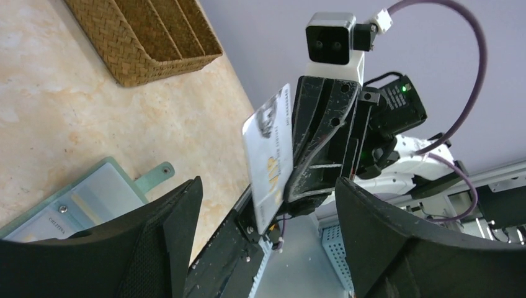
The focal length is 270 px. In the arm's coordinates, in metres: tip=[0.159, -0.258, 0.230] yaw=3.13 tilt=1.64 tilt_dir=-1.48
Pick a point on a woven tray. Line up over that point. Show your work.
Woven tray: at (152, 37)
Where the gripper would land: (56, 271)
Offset right in the picture ≈ -0.066 m (measured in the arm's xy plane; from this camera angle, the point appears right of the landing spot)
Offset up in the picture ≈ 0.325 m
Picture right, in the arm's axes = (cos(yaw), sin(yaw)) = (cos(3.13), sin(3.13)) = (-1.000, 0.012)
Picture up, in the arm's axes = (-sin(yaw), cos(yaw)) = (-0.012, -1.000)
Move = offset right · picture right + offset up · picture up = -0.066 · (-1.000, 0.012) + 0.325 · (-0.012, -1.000) = (0.062, -0.326) m
New position = tip + move = (0.159, -0.258) + (0.062, -0.326) = (0.221, -0.584) m
Length of the move = √(0.062² + (-0.326)²) = 0.332 m
Lined up before moving (within 0.02 m)? 0.332 ≥ 0.02, so no
